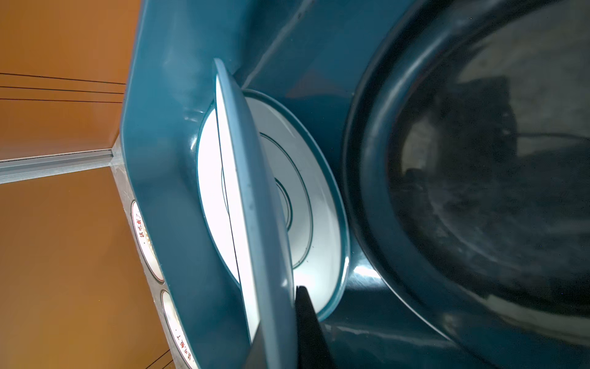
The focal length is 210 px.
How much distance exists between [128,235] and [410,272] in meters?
0.79

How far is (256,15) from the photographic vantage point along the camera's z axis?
127 mm

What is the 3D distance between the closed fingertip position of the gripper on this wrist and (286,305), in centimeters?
3.2

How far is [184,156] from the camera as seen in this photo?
0.23 meters

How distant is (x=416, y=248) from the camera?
0.10 meters

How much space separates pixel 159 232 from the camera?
0.688 ft

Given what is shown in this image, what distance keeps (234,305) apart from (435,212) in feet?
0.72

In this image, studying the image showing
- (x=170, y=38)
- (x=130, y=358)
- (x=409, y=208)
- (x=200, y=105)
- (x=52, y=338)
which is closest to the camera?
(x=409, y=208)

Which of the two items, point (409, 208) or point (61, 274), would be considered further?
point (61, 274)

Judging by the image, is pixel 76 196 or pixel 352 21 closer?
pixel 352 21

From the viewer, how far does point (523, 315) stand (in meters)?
0.08

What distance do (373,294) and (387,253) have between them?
1.83 inches

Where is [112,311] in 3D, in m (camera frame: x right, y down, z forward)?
(-0.508, 0.360, 0.597)

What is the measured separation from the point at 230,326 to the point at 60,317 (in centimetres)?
64.2

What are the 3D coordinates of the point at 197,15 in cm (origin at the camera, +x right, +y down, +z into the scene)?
(-5.1, -8.7, 11.8)

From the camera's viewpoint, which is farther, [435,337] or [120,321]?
[120,321]

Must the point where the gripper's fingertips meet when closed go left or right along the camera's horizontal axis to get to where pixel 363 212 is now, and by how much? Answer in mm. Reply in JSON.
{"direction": "right", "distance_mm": 40}

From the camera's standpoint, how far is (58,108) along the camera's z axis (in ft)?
1.21

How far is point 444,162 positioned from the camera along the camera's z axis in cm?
8.8

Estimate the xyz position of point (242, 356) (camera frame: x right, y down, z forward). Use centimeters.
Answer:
(-4.4, 16.0, 19.9)

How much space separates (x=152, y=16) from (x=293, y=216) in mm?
137

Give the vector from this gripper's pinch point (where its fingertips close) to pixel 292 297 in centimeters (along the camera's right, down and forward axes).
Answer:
(0.3, -1.3, -2.4)

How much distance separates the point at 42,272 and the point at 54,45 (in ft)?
1.90

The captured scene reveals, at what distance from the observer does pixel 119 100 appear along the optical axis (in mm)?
406

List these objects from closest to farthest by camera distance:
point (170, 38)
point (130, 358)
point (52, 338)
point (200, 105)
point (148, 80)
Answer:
point (170, 38) < point (148, 80) < point (200, 105) < point (52, 338) < point (130, 358)

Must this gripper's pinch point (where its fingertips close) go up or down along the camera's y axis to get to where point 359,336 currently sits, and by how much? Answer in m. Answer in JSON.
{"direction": "down", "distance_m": 0.055}

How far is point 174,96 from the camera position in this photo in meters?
0.17
